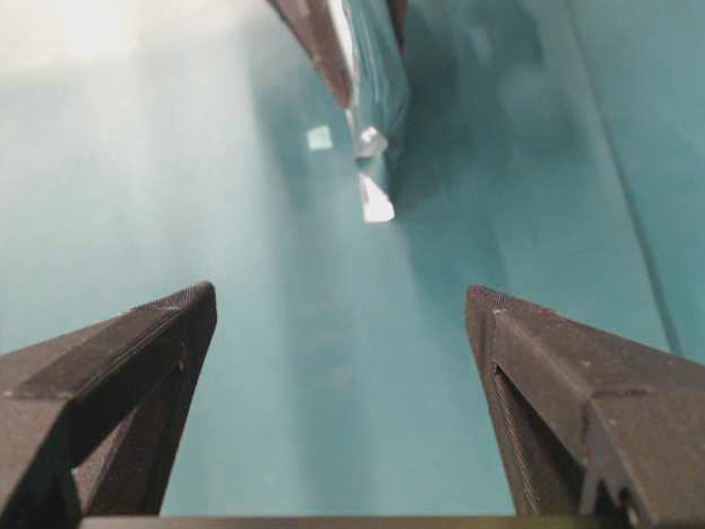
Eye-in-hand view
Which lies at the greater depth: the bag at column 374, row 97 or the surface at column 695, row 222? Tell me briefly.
The surface at column 695, row 222, by depth.

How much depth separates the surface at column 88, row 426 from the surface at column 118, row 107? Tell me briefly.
31.6 cm farther.

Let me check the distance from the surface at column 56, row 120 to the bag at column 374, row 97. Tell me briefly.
Approximately 23.8 cm.

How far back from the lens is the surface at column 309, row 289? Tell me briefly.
Roughly 37.8 cm.

